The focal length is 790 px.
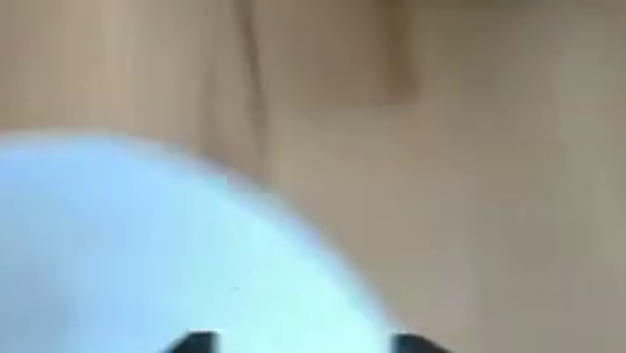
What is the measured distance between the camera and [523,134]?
0.715 feet

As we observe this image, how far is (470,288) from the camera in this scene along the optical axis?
0.204m

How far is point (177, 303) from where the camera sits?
194 millimetres

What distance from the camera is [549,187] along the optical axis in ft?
0.700

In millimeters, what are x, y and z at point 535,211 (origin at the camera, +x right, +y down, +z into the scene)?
(57, 10, 211)

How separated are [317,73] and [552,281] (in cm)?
8.3

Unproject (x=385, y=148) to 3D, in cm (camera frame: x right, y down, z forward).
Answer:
(1.9, -0.7, 21.5)

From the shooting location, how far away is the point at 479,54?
22.5cm

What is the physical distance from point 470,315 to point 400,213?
32 mm

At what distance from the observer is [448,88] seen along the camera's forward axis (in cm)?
22.1

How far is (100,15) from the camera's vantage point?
22.7 centimetres

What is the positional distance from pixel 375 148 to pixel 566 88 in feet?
0.180

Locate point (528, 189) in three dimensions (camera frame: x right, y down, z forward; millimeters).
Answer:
(56, 4, 213)

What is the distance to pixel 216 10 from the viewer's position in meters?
0.228

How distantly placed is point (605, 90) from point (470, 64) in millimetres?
37

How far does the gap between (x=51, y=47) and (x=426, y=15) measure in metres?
0.107

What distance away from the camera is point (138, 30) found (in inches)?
8.87

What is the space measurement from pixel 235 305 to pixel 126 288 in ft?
0.093
